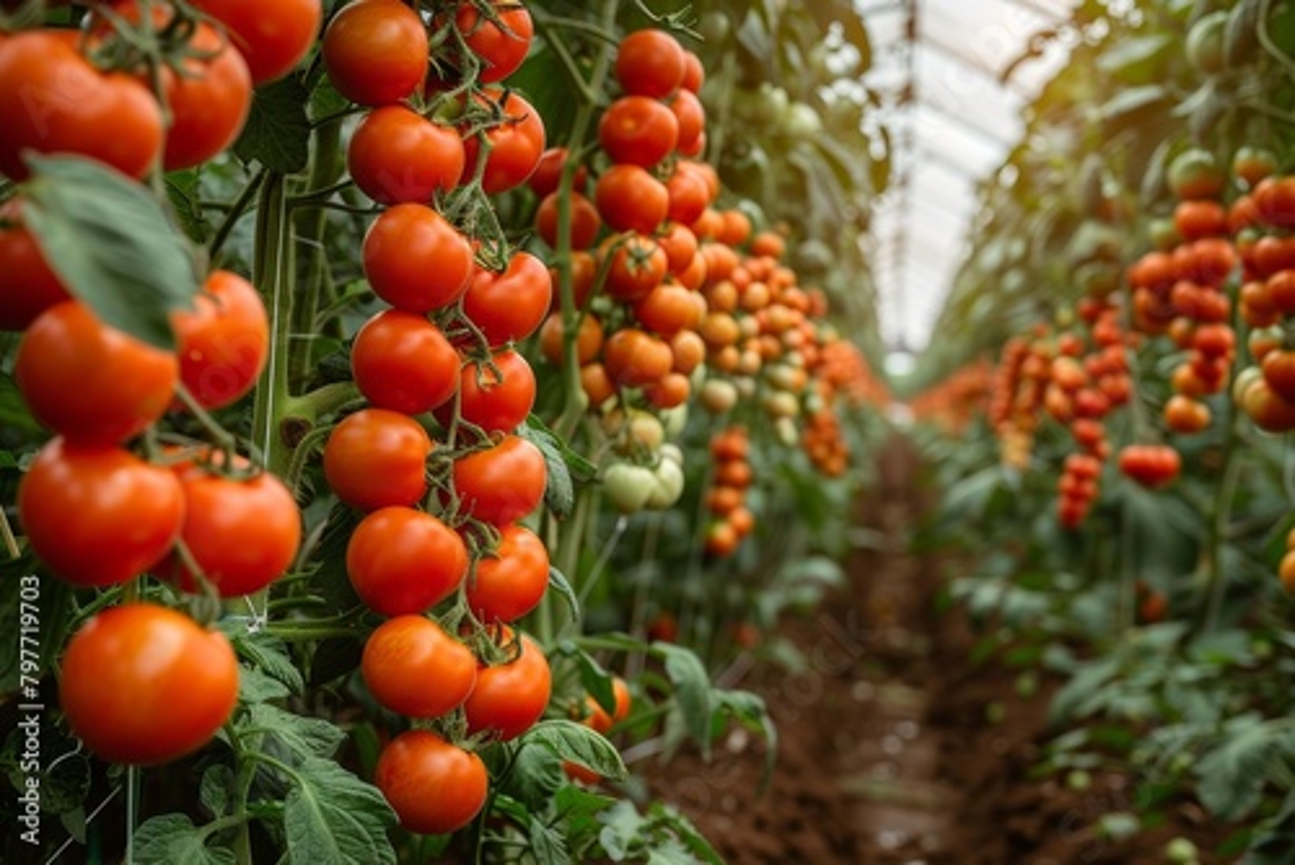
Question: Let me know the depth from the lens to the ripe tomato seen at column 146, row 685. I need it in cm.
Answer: It's 58.6 cm away.

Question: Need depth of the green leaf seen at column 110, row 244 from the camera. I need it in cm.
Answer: It's about 55.5 cm away.

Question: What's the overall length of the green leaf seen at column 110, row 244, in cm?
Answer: Around 7.2 cm, longest side.

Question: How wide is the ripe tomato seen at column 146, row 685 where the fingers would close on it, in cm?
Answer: Best guess: 5.9 cm.

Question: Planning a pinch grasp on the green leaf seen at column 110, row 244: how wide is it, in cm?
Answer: Maybe 3.7 cm.

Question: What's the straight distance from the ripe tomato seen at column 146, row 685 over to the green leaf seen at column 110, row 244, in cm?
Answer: Somewhere around 14.6 cm.

